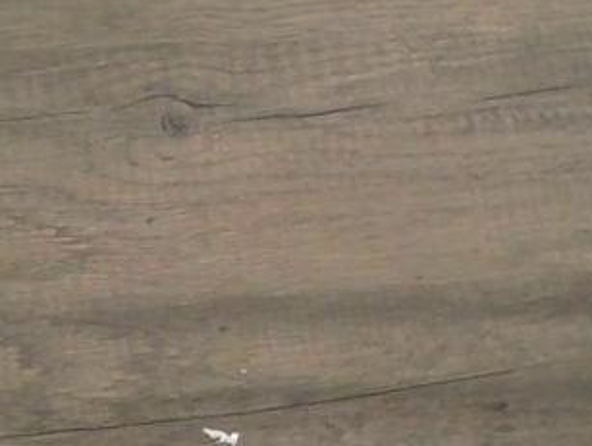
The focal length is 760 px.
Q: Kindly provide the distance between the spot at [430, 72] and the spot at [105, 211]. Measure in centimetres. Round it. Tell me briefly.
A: Around 18 cm.
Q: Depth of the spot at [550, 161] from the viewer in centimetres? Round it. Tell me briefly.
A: That's 39 cm.
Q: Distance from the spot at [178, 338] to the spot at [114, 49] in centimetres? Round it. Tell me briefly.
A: Around 15 cm.
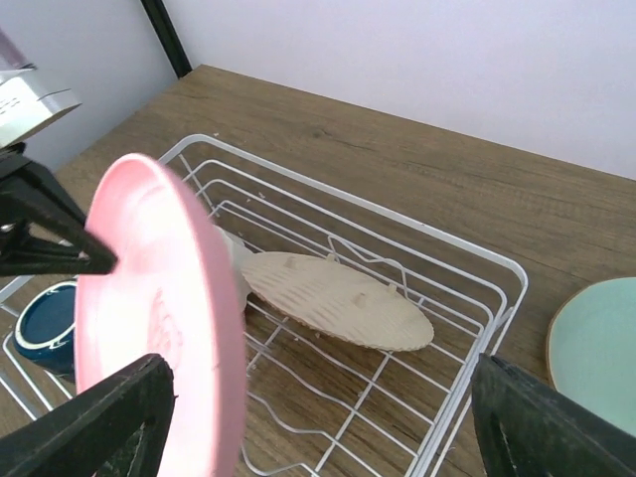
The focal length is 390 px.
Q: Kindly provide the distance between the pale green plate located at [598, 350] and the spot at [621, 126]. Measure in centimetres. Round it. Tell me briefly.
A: Around 26 cm.
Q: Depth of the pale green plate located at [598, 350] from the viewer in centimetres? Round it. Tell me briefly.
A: That's 35 cm.
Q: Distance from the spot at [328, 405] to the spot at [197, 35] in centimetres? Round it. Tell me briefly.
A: Around 74 cm.
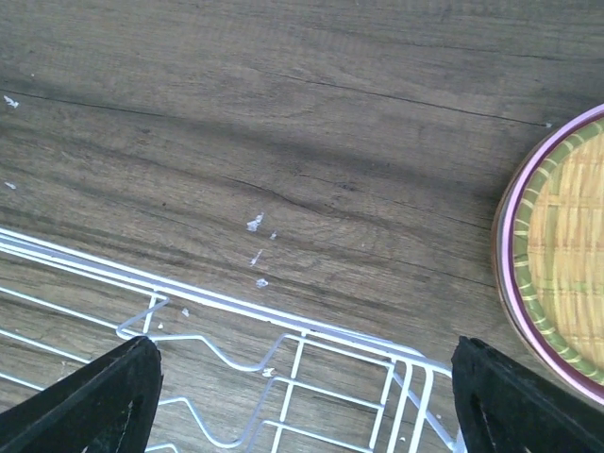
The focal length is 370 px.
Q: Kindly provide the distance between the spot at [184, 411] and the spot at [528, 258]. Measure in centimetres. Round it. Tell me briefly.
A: Around 26 cm.
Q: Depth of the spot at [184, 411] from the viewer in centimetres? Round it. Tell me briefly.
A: That's 28 cm.
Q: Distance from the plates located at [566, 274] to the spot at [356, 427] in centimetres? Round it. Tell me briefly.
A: Around 18 cm.
